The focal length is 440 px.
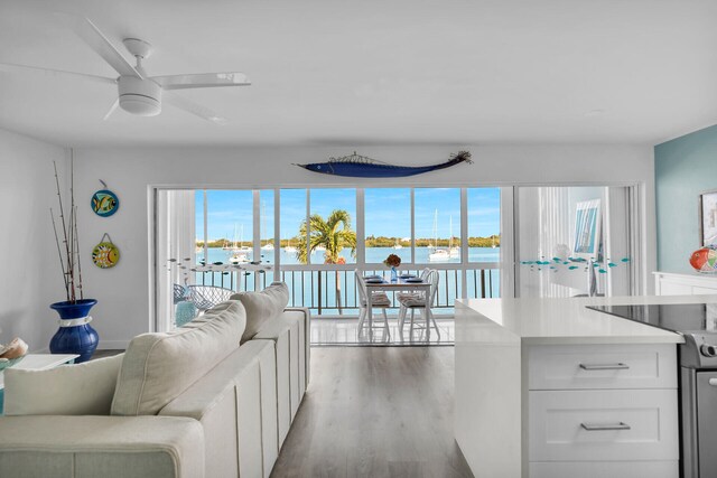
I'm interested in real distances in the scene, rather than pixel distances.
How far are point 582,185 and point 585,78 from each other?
8.28ft

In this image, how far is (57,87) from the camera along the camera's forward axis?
321cm

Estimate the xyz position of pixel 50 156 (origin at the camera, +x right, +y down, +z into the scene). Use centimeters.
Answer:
(-351, -95, 500)

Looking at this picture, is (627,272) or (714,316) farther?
(627,272)

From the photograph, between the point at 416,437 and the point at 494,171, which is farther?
the point at 494,171

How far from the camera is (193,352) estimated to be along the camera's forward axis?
1528 mm

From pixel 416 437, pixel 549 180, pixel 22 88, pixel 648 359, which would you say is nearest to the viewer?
pixel 648 359

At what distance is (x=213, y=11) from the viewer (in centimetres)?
216

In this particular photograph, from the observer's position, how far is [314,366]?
4.24 meters

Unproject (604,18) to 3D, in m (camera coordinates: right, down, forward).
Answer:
(1.27, -1.14, 2.26)

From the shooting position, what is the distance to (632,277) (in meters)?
5.43

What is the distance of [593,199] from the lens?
221 inches

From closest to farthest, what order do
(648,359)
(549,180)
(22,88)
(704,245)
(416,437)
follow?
(648,359), (416,437), (22,88), (704,245), (549,180)

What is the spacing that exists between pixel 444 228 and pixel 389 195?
1002 millimetres

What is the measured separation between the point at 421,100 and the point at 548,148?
2481mm

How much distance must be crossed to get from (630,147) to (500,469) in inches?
194

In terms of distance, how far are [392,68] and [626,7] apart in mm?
1332

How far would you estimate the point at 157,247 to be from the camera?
5332 mm

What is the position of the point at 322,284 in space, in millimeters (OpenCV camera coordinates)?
(-598, 755, 7203)

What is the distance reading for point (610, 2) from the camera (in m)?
2.11

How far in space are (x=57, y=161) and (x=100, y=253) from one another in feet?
3.81

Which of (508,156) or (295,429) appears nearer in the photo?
(295,429)

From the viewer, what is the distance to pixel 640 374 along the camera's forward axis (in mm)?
1491
